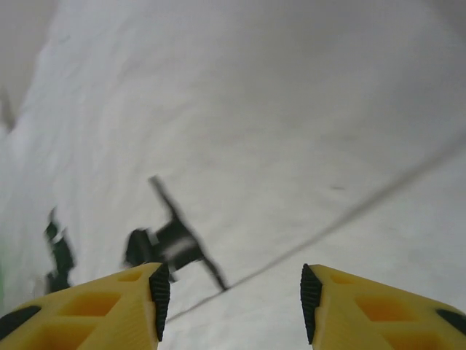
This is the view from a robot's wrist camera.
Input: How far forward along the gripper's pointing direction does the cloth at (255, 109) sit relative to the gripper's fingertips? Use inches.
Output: Approximately 4.4 inches.
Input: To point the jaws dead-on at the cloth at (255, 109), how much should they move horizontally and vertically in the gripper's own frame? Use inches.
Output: Right: 0.5 inches; up: 1.1 inches.
